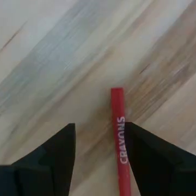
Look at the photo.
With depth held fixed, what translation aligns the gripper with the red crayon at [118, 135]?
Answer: Needs 0.5 inches to the right and 0.2 inches down to point at the red crayon at [118, 135].
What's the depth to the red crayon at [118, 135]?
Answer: It's about 4.5 inches away.
